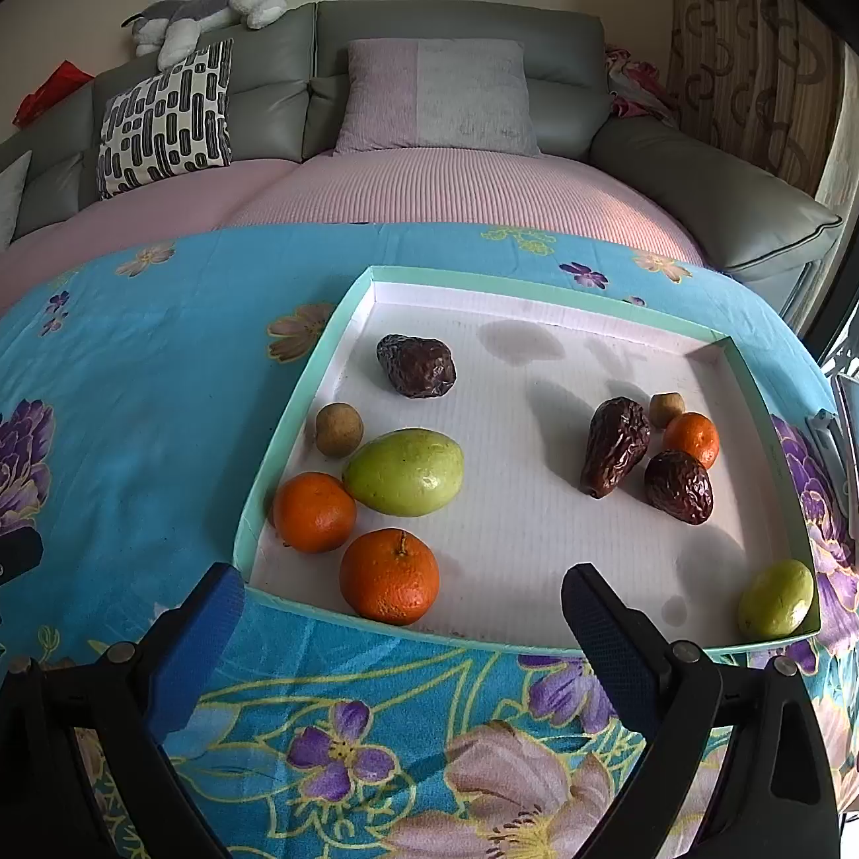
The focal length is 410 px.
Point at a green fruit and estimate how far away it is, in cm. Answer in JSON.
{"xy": [406, 471], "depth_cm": 16.5}
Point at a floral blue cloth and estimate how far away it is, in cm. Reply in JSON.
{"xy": [125, 410], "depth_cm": 23.7}
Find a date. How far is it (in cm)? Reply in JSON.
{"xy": [417, 365], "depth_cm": 20.5}
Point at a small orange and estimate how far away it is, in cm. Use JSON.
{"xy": [691, 438], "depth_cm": 17.7}
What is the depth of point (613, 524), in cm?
18.1
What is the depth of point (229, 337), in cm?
27.9
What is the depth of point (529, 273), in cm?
32.1
